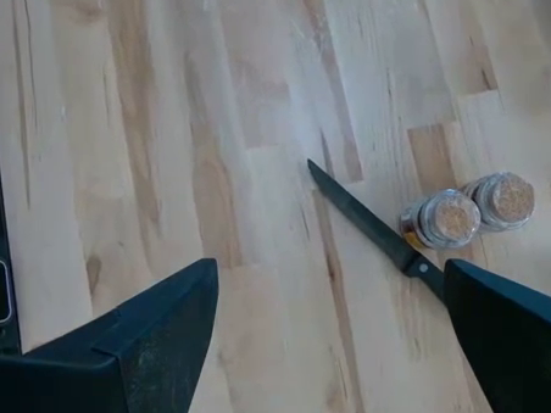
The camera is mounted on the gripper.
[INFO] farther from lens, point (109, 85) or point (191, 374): point (109, 85)
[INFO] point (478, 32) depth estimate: 33 cm
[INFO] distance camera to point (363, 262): 30 cm
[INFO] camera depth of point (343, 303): 30 cm
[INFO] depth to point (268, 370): 29 cm
